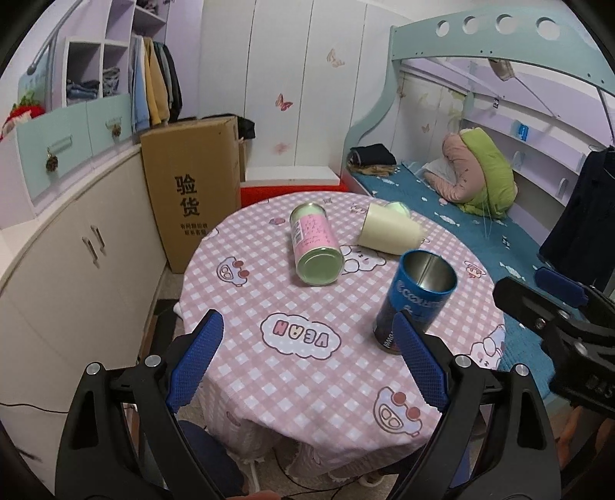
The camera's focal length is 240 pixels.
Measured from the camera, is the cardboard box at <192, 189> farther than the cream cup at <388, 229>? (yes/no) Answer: Yes
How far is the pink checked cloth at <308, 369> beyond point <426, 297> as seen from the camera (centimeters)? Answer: 4.2
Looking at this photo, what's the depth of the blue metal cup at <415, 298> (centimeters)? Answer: 19.7
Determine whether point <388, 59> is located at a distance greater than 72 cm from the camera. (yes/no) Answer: Yes
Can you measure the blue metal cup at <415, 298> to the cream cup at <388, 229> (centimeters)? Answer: 19.1
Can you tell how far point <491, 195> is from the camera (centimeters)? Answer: 115.7
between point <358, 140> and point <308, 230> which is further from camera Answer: point <358, 140>
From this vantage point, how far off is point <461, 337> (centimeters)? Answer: 26.3
